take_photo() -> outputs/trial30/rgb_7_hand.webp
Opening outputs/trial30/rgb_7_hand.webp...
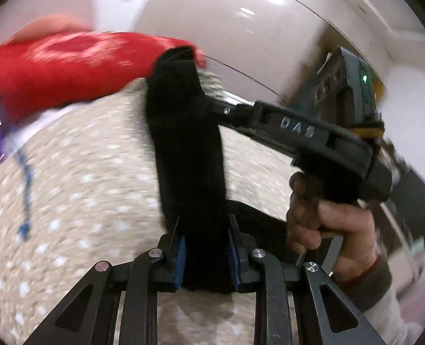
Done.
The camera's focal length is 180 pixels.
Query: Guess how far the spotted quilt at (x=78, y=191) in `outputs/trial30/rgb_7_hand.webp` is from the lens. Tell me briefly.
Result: 0.202m, roughly.
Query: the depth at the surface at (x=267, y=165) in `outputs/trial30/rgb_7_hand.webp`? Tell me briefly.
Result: Roughly 0.569m from the viewpoint.
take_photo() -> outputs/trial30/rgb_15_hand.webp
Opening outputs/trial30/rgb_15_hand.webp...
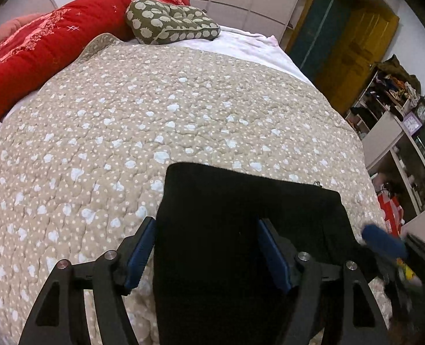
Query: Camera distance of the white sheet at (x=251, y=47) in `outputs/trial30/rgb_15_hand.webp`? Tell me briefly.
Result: The camera is 0.651m from the white sheet at (x=251, y=47) in `outputs/trial30/rgb_15_hand.webp`.
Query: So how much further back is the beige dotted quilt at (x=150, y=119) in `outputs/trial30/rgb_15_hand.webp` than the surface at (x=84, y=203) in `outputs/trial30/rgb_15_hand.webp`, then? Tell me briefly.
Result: 0.087m more distance.
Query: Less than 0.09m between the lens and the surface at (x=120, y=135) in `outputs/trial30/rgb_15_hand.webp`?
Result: No.
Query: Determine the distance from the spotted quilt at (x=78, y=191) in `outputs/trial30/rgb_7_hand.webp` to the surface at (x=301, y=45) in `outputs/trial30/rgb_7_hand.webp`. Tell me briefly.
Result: Around 2.473m.
